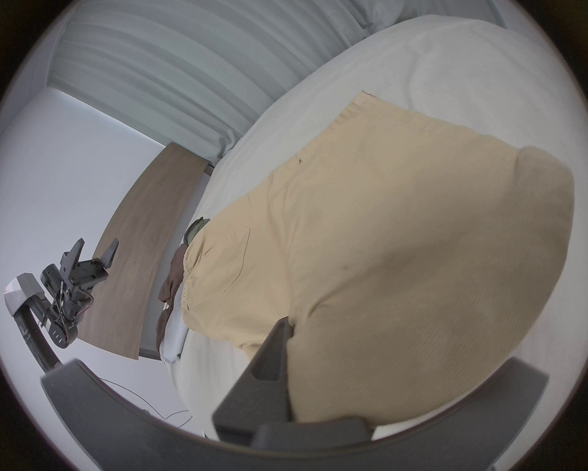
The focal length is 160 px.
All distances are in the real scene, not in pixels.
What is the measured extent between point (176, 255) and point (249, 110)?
103.5 cm

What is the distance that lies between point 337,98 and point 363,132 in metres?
0.195

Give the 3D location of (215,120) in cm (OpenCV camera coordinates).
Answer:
(-57.9, -86.6, 95.1)

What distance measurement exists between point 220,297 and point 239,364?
0.312 ft

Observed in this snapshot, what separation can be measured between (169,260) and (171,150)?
898 millimetres

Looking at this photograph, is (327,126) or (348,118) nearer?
(348,118)

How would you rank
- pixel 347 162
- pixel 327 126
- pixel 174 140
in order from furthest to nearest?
1. pixel 174 140
2. pixel 327 126
3. pixel 347 162

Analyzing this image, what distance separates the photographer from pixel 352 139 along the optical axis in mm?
169

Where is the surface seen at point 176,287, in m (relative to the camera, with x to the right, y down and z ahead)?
(-0.341, 0.150, 0.388)

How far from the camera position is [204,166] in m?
1.189

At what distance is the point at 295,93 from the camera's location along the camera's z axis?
60.0cm

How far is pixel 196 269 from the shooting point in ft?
1.000

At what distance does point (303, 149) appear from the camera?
22.9 centimetres

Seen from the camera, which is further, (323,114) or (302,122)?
(302,122)

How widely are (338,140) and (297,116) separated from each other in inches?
11.11

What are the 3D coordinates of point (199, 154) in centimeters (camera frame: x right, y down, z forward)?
(-77.3, -67.0, 110.6)

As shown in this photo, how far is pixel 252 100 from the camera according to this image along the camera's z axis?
0.850 m

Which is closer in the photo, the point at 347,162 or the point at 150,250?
the point at 347,162

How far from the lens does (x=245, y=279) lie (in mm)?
193

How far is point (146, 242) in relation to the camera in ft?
2.408

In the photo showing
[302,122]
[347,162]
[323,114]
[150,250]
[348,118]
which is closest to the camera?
[347,162]

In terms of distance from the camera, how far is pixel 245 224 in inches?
10.35

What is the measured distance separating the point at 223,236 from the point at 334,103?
0.349 m
